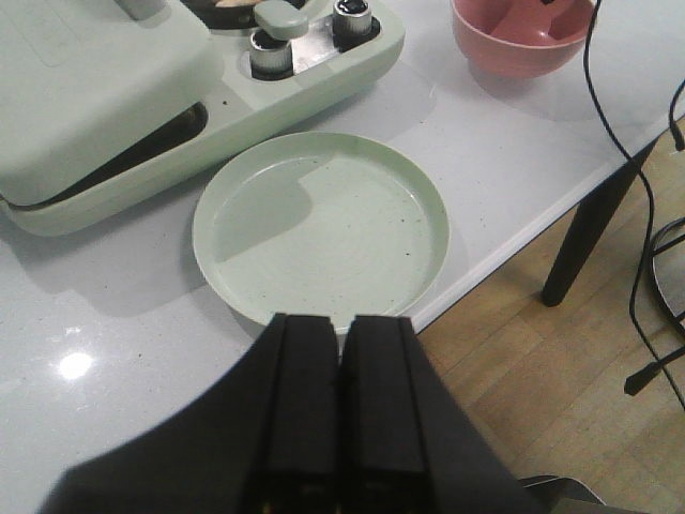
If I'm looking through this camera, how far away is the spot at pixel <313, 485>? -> I'd estimate 68 millimeters.
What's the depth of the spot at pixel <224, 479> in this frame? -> Depth: 64 millimeters.
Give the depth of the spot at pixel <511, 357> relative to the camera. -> Roughly 1166 millimeters.
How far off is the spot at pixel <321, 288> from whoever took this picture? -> 364 millimeters or so.
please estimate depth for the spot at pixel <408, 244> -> It's 388 millimeters away.
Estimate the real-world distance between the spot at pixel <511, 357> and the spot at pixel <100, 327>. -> 999 millimeters or so.
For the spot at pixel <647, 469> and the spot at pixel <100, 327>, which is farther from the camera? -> My answer is the spot at pixel <647, 469>.
